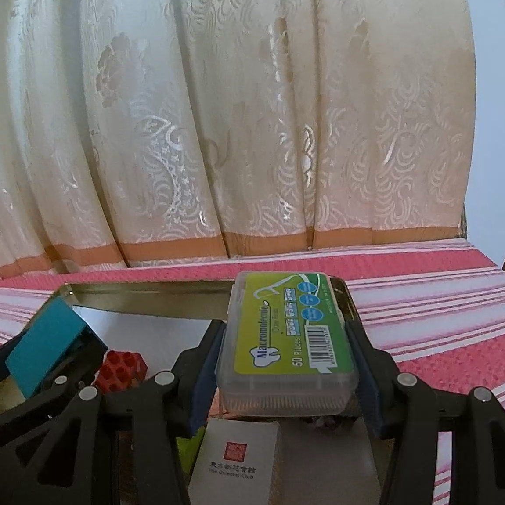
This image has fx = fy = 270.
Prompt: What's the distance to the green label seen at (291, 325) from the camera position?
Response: 11 centimetres

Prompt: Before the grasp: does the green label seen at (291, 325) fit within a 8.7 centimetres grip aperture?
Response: yes

